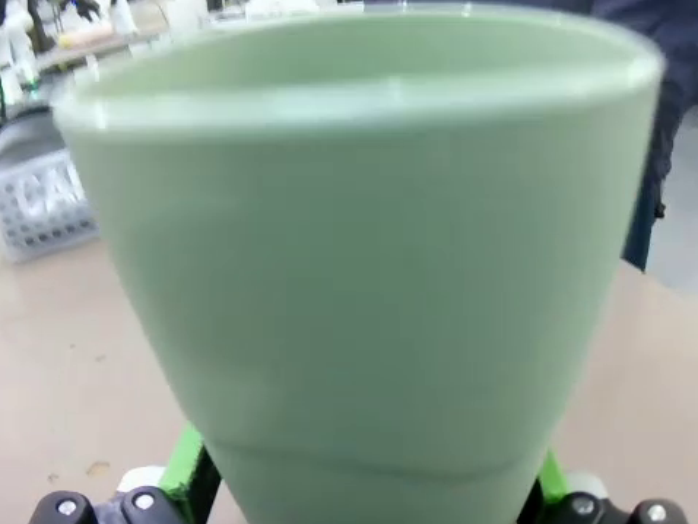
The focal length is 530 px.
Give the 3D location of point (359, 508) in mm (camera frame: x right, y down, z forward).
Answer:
(2, 37, 74)

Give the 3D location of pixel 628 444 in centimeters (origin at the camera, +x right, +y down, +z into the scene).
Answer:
(11.8, 7.7, 19.2)

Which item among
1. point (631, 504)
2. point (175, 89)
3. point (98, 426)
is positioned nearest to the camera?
point (175, 89)

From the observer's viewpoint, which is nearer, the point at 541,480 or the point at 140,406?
the point at 541,480

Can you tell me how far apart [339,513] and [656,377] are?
210mm

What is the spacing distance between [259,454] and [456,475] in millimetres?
28

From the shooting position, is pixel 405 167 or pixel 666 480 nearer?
pixel 405 167

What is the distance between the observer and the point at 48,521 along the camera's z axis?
3.14 inches

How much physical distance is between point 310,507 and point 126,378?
211 millimetres

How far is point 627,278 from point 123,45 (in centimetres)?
236.6

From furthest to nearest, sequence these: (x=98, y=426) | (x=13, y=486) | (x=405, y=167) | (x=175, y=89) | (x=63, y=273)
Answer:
1. (x=63, y=273)
2. (x=98, y=426)
3. (x=13, y=486)
4. (x=175, y=89)
5. (x=405, y=167)

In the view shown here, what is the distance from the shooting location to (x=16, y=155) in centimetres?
35.4

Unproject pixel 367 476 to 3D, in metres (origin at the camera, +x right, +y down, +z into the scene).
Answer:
(0.003, 0.030, 0.069)

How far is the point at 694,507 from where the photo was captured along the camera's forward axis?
0.16 m

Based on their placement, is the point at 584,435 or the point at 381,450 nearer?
the point at 381,450

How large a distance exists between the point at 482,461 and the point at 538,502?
0.144 feet

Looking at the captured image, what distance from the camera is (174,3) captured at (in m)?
4.83

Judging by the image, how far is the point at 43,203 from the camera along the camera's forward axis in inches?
14.39

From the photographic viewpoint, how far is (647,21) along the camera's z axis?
13.53 inches

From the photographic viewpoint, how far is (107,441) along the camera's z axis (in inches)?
8.58

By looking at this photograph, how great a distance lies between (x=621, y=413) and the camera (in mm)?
206

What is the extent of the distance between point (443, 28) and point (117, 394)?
0.23 m

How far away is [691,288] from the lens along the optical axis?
157.7 cm
